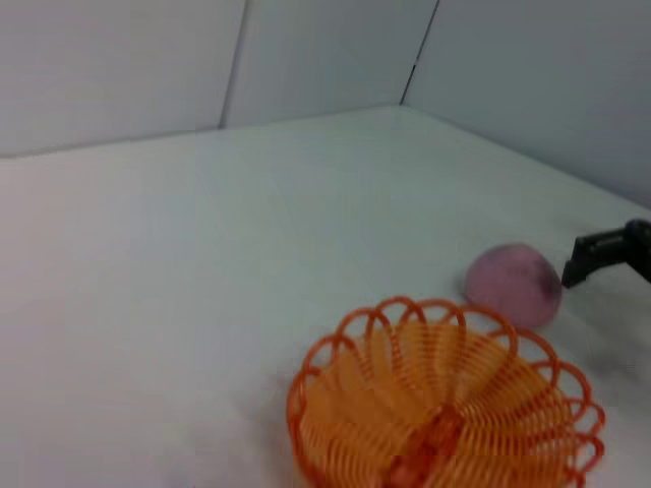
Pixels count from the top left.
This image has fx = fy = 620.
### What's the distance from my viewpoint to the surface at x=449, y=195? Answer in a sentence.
The camera is separated from the surface at x=449, y=195 by 23.0 in.

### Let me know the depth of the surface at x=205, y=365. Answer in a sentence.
The camera is separated from the surface at x=205, y=365 by 11.6 in.

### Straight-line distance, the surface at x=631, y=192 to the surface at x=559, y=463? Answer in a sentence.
The direct distance between the surface at x=631, y=192 and the surface at x=559, y=463 works out to 22.1 in.

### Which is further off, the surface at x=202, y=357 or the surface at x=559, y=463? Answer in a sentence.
Of the surface at x=202, y=357 and the surface at x=559, y=463, the one with the larger depth is the surface at x=202, y=357.

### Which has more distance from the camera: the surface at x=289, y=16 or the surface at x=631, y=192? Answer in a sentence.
When the surface at x=631, y=192 and the surface at x=289, y=16 are compared by camera distance, the farther is the surface at x=631, y=192.

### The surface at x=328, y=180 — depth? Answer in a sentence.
The surface at x=328, y=180 sits 21.1 in from the camera.

